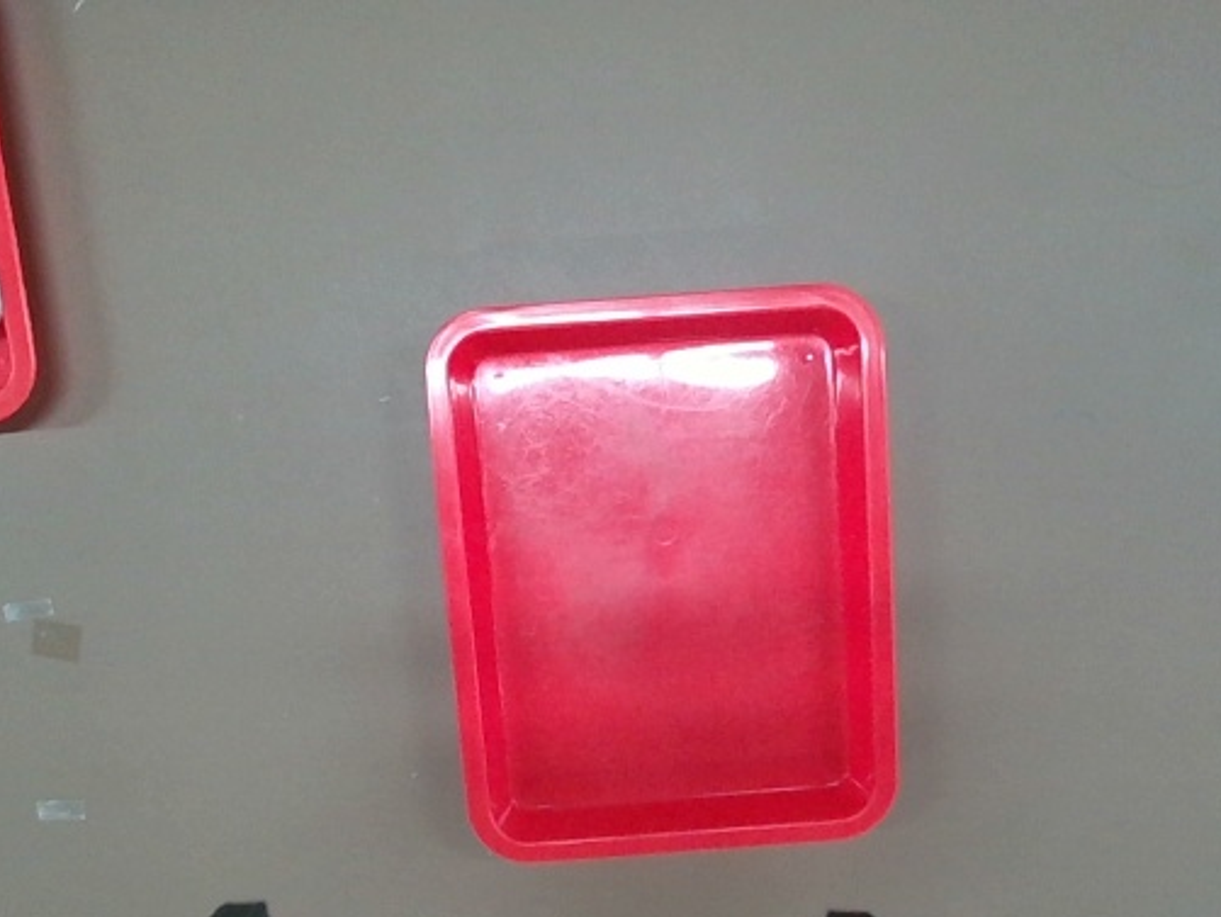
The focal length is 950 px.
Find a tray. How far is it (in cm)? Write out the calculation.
Position in the image: (665, 463)
Opposite edges: (649, 297), (690, 847)
Size in pixels = sqrt((690 - 649)^2 + (847 - 297)^2) = 552 px
Actual size ≈ 32.9 cm
Distance from the camera = focal length * actual size / size in pixels = 950 * 32.9 / 552 = 56.6 cm
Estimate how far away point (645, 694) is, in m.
0.593
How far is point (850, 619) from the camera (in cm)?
58.4
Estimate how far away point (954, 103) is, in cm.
54.6
